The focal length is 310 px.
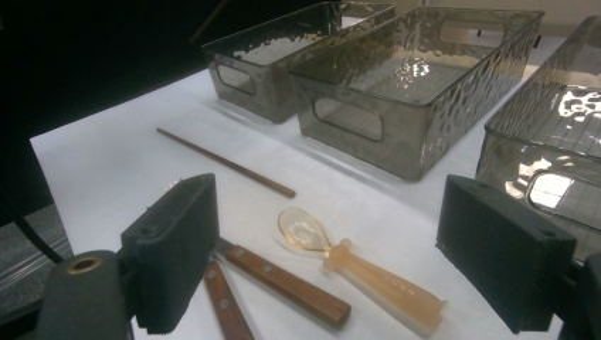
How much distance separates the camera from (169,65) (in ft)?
3.537

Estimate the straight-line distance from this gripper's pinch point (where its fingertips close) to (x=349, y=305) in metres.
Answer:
0.108

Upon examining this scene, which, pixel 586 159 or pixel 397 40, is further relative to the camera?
pixel 397 40

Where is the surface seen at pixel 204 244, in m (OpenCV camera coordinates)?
(-0.027, 0.021, 0.086)

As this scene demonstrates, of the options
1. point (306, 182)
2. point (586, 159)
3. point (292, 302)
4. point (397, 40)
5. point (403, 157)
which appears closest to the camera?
point (586, 159)

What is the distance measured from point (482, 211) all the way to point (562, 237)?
0.057 feet

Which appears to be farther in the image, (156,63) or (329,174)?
(156,63)

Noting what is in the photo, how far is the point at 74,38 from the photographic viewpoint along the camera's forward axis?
0.950 meters

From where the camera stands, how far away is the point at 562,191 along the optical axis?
0.591 feet

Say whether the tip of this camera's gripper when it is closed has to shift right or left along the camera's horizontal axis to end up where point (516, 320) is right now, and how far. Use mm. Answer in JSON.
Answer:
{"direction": "right", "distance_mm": 41}

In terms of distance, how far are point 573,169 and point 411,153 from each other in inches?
4.14

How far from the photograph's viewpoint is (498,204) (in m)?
0.077

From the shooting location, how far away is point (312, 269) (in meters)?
0.220

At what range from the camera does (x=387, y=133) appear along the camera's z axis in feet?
0.846

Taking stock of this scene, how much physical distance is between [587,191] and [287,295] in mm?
186

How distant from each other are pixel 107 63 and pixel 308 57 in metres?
0.935

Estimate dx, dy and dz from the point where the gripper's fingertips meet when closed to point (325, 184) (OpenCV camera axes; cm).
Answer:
(1.5, 0.7, 17.6)

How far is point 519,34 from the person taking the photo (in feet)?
1.017

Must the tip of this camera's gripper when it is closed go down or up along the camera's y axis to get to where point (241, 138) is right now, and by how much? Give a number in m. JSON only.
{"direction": "up", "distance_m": 0.045}

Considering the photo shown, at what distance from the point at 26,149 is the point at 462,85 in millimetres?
1362

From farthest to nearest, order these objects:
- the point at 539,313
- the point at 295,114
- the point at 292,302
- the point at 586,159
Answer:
the point at 295,114 → the point at 292,302 → the point at 586,159 → the point at 539,313

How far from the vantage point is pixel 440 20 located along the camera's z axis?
0.426 m

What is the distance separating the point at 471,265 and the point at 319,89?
9.12 inches

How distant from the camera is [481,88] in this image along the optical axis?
11.45 inches

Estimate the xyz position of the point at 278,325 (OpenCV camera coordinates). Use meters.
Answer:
(-0.013, 0.097, 0.192)

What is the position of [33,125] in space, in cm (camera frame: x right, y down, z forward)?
(-89.9, -15.1, 103.1)

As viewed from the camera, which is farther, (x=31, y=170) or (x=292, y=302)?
(x=31, y=170)
